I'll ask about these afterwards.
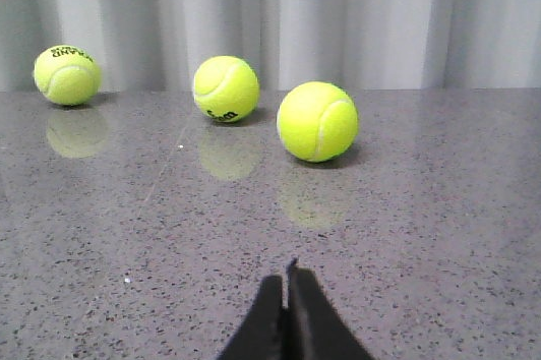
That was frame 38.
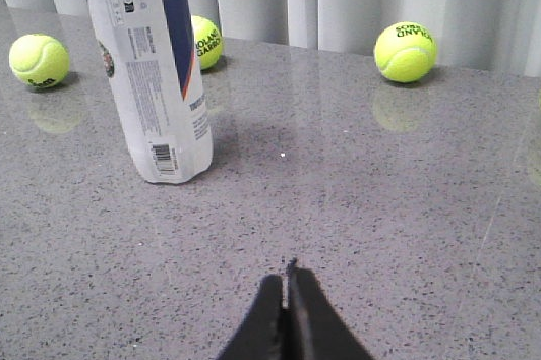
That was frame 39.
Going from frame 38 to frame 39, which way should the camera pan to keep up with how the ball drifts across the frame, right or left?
Right.

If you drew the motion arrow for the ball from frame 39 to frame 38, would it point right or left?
Left.

